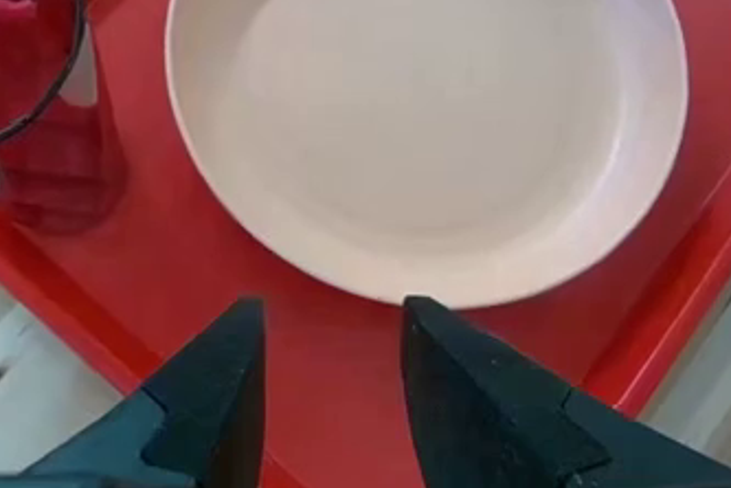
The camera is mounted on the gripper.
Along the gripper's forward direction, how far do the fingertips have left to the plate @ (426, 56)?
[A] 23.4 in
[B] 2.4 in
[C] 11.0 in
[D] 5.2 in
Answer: C
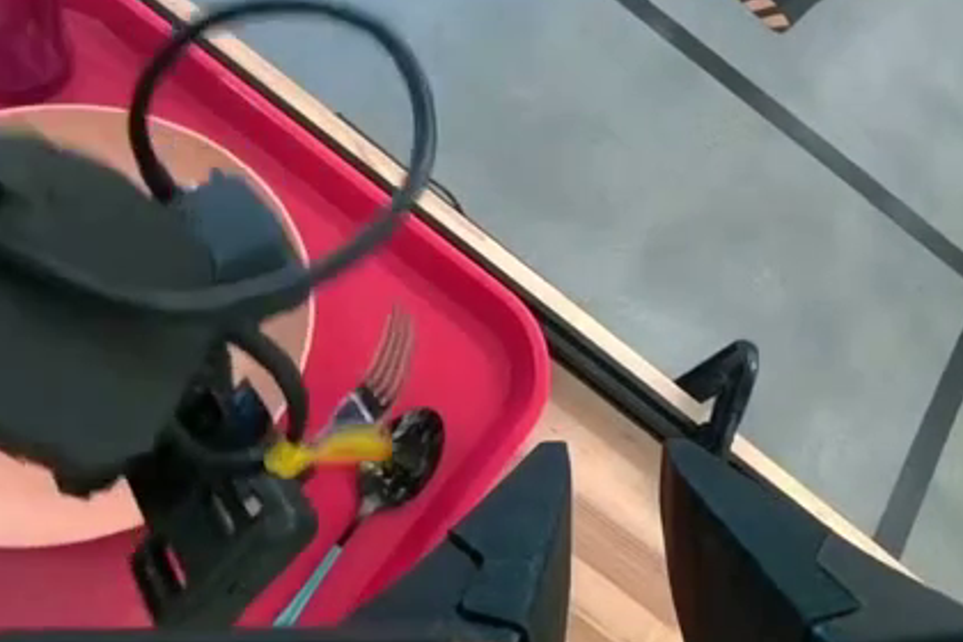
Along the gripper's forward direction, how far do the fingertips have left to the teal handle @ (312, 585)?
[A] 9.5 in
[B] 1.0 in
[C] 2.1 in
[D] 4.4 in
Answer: A
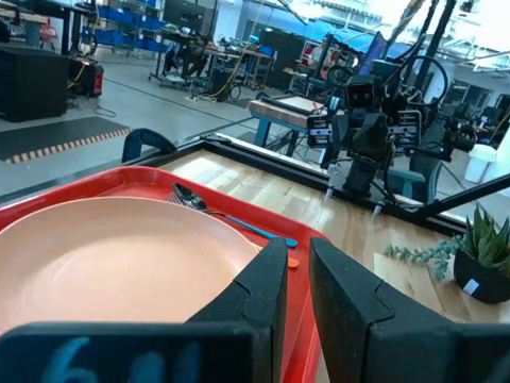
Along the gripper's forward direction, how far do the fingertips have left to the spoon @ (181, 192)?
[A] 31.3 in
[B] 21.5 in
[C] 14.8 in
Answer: C
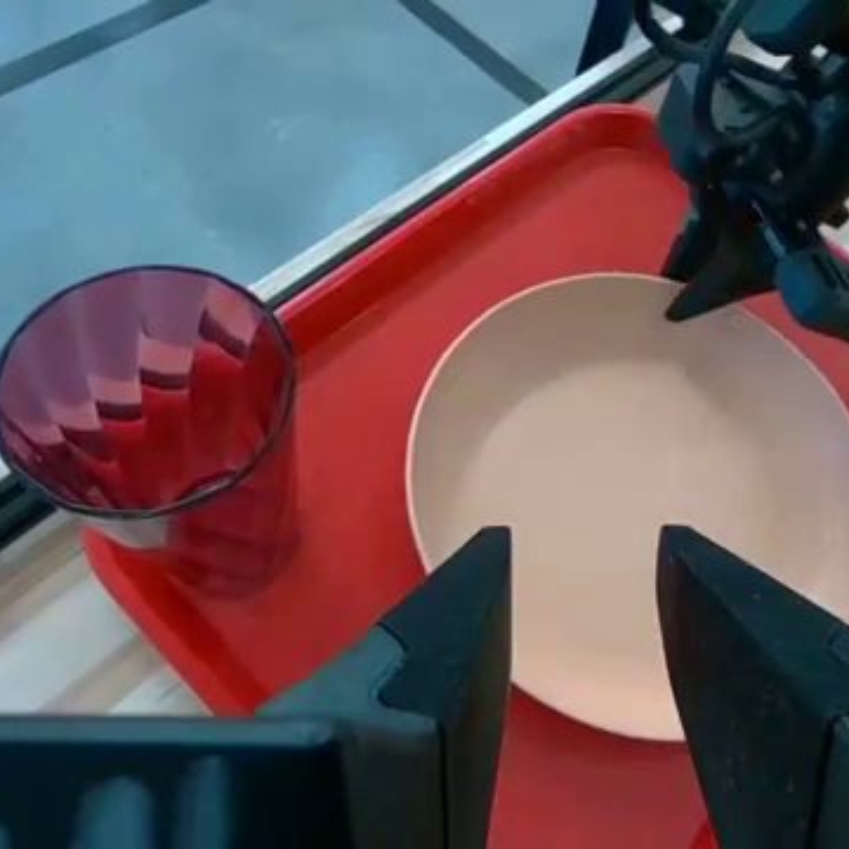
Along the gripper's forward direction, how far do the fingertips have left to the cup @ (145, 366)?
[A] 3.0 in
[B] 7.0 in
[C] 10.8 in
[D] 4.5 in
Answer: B
